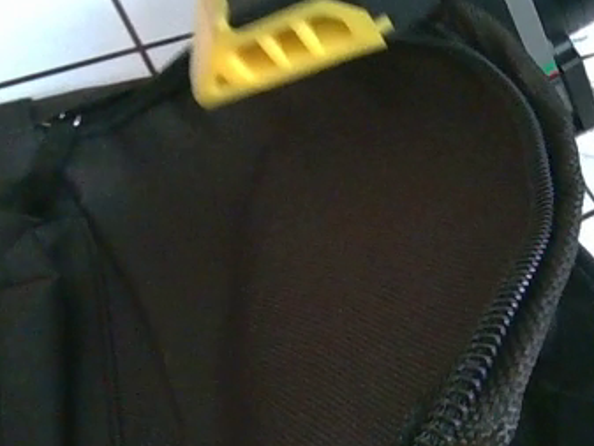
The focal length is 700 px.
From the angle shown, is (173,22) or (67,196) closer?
(67,196)

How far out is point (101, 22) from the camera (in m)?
0.421

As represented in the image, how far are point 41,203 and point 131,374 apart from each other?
9.8 centimetres

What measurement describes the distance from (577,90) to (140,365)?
0.641 ft

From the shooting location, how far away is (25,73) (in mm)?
397

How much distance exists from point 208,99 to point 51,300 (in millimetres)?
147

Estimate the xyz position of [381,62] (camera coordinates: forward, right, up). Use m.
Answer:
(0.178, 0.022, 0.041)

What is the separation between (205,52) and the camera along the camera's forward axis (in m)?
0.191

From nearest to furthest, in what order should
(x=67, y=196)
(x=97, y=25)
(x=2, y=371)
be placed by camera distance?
(x=2, y=371) < (x=67, y=196) < (x=97, y=25)

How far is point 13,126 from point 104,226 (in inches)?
3.13

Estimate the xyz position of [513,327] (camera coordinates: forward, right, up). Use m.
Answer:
(0.092, 0.030, -0.014)

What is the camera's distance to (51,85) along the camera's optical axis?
0.395m

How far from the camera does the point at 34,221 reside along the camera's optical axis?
332 mm

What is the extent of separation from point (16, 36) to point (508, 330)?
384 mm

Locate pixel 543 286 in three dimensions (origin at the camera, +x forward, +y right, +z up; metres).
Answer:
(0.096, 0.035, -0.009)

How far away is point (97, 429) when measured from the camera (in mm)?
281

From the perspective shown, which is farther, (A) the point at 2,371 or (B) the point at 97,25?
(B) the point at 97,25

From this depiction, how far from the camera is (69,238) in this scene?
1.062 ft

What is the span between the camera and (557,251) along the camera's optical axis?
10.0cm

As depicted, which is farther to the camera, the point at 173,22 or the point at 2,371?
the point at 173,22

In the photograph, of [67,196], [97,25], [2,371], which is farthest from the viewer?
[97,25]

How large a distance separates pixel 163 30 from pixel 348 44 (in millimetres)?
270

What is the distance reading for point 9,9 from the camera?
1.370 feet
